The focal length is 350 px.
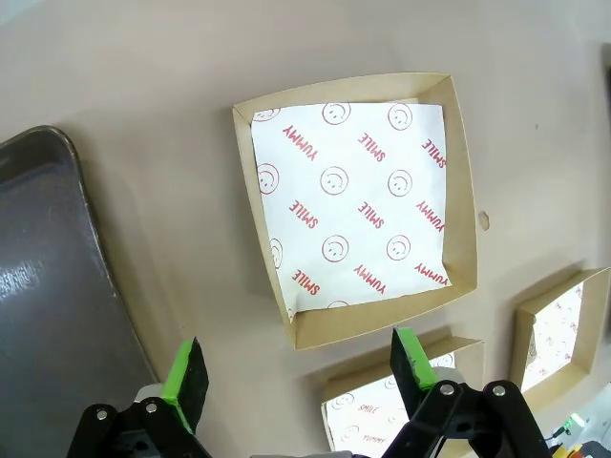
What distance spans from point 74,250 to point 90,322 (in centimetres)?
5.1

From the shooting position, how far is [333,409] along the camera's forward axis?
250 millimetres

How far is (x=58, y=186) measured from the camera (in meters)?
0.179

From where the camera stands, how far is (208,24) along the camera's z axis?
179 mm

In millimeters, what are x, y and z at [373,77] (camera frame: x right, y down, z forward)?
(38, -86, 174)

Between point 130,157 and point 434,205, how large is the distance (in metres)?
0.201

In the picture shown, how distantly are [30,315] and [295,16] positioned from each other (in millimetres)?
275

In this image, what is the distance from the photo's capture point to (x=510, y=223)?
24.5 centimetres

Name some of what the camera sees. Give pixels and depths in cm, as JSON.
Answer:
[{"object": "bench", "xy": [144, 94], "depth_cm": 18.2}, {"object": "brown tray", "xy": [48, 285], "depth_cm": 18.8}, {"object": "empty box", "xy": [359, 205], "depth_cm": 21.9}]

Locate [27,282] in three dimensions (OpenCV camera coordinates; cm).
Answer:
(-19.4, 3.4, 18.5)

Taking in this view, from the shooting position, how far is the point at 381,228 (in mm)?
225

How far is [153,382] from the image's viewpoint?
0.213 meters

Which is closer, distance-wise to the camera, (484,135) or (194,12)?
(194,12)

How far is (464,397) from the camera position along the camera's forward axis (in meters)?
0.090

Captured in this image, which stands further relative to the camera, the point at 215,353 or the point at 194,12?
the point at 215,353

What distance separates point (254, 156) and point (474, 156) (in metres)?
0.156

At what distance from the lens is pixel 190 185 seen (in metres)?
0.198
